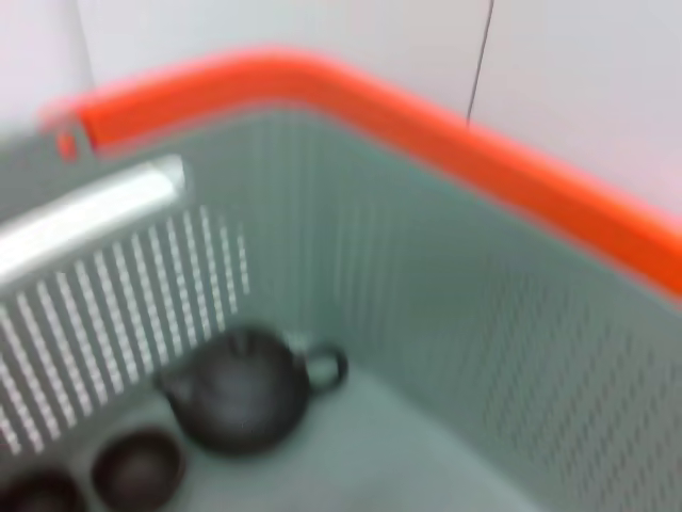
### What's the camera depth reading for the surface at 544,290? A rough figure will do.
Estimated at 0.30 m.

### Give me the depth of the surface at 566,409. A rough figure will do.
I'd estimate 0.33 m.

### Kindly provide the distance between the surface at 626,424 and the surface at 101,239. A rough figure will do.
Estimated: 0.27 m.

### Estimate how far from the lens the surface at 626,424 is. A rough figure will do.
It's 0.31 m away.

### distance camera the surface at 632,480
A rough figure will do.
That's 0.33 m.

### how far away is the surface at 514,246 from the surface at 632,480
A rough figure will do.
Looks like 0.13 m.

